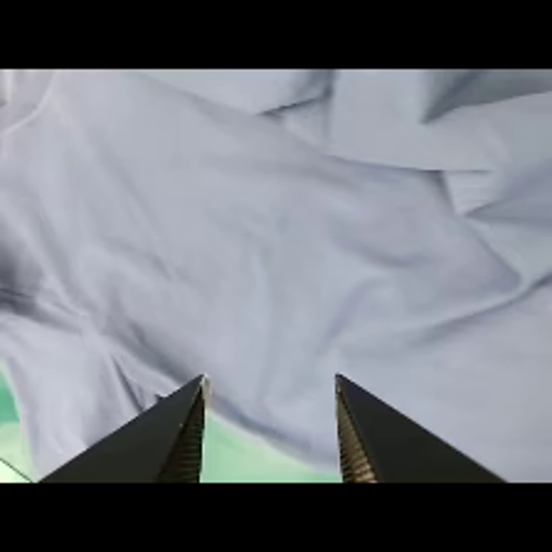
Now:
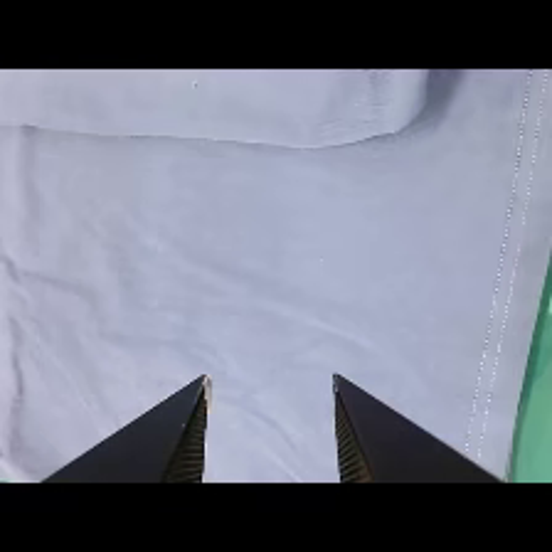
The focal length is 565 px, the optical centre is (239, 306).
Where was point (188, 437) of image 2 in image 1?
on the gripper
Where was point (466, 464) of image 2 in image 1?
on the gripper
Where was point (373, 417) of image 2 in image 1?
on the gripper
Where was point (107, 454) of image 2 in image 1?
on the gripper
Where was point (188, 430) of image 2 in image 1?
on the gripper
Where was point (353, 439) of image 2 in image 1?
on the gripper
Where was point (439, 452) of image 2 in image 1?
on the gripper
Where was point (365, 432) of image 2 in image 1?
on the gripper
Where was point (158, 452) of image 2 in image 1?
on the gripper
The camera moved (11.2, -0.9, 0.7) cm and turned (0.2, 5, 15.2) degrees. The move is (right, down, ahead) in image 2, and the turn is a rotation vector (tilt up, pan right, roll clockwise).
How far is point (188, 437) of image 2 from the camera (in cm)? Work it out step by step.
Match in image 1: it moves with the camera, so can't triangulate
Depth: about 13.9 cm
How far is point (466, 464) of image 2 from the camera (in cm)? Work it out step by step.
Match in image 1: it moves with the camera, so can't triangulate
Depth: about 10.9 cm
